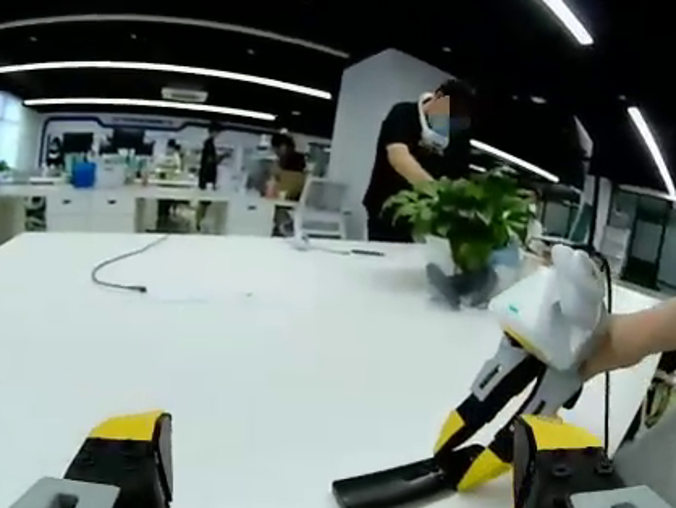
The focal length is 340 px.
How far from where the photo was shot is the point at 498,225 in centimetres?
72.7

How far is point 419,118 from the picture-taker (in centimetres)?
154.1

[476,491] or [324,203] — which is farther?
[324,203]

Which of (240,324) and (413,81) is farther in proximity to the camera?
(413,81)

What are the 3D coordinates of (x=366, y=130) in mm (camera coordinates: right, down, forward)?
(276, -1227, 3237)

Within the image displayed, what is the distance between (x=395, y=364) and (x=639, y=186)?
5.666 metres

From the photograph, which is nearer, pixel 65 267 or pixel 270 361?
pixel 270 361

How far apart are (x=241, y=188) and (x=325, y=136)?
97.96 inches

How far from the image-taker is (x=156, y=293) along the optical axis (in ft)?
1.820

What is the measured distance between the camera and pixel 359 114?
3.367 metres

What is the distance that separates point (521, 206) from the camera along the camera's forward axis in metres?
0.727

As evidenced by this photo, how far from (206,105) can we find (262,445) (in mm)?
5490

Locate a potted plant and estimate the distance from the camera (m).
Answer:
(466, 220), 0.750 m

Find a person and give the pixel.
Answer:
(419, 164)

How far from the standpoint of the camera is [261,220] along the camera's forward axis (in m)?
2.756

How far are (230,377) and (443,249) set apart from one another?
24.08 inches

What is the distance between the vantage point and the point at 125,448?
0.072 metres

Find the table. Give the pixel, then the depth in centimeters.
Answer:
(138, 350), 37.1 centimeters

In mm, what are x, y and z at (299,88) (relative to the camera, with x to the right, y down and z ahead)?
(-566, -2399, 4537)

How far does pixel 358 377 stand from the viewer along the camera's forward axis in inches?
15.82

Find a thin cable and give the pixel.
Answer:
[94, 274]
